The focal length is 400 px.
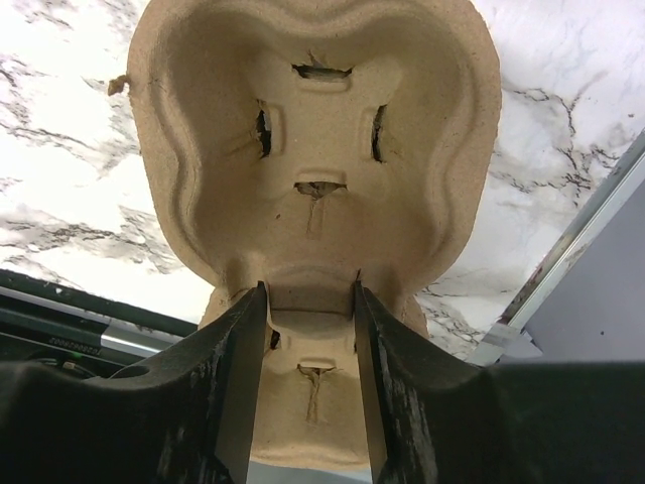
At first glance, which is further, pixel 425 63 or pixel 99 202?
pixel 99 202

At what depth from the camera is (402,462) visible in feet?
0.216

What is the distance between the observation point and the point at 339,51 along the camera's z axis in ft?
0.388

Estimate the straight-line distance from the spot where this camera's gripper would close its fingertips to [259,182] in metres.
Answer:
0.050

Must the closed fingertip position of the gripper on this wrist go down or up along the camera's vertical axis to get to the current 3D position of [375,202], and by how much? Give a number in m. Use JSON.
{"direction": "up", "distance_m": 0.036}

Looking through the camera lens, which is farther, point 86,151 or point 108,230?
point 108,230

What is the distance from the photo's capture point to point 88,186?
0.673 feet

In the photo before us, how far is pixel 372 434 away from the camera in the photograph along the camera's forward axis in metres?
0.092

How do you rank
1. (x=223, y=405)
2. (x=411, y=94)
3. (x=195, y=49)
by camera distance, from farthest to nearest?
(x=411, y=94) > (x=195, y=49) > (x=223, y=405)

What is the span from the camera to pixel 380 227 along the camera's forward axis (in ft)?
0.495

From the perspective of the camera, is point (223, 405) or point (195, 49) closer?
point (223, 405)

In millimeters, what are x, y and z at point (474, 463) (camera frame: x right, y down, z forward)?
(15, 21, 38)

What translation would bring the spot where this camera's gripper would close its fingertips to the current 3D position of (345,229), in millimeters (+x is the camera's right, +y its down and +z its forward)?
(14, -25, 3)

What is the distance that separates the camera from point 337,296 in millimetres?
145

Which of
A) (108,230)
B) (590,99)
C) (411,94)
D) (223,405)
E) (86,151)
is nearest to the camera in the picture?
(223,405)

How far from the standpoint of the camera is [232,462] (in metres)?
0.093

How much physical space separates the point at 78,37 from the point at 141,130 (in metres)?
0.092

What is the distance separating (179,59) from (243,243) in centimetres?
6.5

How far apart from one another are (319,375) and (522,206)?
139 mm

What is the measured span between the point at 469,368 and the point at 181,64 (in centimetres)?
10.7

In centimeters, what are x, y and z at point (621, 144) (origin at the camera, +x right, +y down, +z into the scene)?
(13.7, -4.6, 18.1)

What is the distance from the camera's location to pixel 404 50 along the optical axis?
0.118 m

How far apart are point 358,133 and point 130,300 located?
0.593ft

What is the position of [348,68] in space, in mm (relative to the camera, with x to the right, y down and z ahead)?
(8, -62, 138)

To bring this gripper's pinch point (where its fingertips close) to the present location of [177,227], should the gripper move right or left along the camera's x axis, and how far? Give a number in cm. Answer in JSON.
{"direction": "left", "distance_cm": 4.3}

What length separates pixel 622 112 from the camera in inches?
6.83
